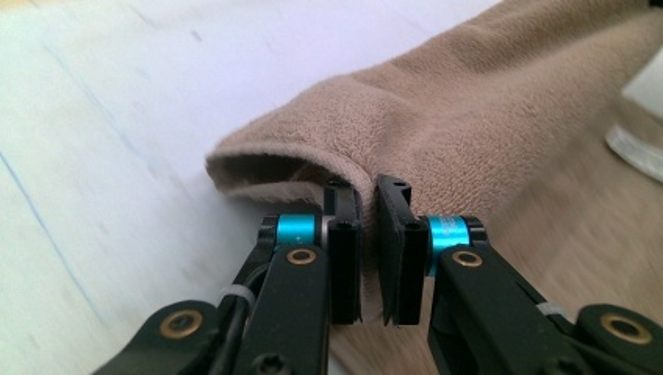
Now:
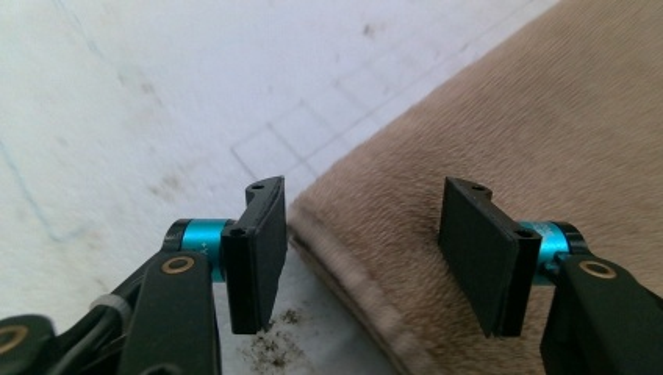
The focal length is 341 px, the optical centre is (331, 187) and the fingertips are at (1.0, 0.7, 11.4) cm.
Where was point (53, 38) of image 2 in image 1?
[91, 132]
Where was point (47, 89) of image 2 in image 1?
[88, 180]
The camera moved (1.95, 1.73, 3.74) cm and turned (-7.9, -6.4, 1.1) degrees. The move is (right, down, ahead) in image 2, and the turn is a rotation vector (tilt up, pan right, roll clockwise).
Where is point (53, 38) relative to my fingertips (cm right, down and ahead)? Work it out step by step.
In image 1: (91, 132)
Lens distortion: small
With the camera's turn undone = (91, 132) rotated by (7.9, 6.4, -1.1) degrees = (137, 92)
Parallax in x = 137 − 53 = 84 px
Pixels from centre = 137 − 331 = -194 px
Depth = (focal length × move right − pixels from centre × move ahead) / parallax = (341 × 1.95 − (-194) × 3.74) / 84 = (664.95 − (-725.56)) / 84 = 1390.51 / 84 = 16.6 cm
Right of the camera ≈ -13.7 cm
Down from the camera ≈ -7.3 cm
From the fingertips = (right, down, depth) − fingertips = (-13.7, -7.3, 16.6) − (1.0, 0.7, 11.4) = (-14.7, -8.0, 5.2) cm
Would closing now pinch that exact spot? no
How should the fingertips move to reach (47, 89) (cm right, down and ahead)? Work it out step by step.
In image 1: (88, 180)
Lens distortion: small
With the camera's turn undone = (88, 180) rotated by (7.9, 6.4, -1.1) degrees = (139, 139)
Parallax in x = 139 − 47 = 92 px
Pixels from centre = 139 − 331 = -192 px
Depth = (focal length × move right − pixels from centre × move ahead) / parallax = (341 × 1.95 − (-192) × 3.74) / 92 = (664.95 − (-718.08)) / 92 = 1383.03 / 92 = 15.0 cm
Right of the camera ≈ -12.7 cm
Down from the camera ≈ -4.4 cm
From the fingertips = (right, down, depth) − fingertips = (-12.7, -4.4, 15.0) − (1.0, 0.7, 11.4) = (-13.7, -5.1, 3.6) cm
Would closing now pinch that exact spot? no
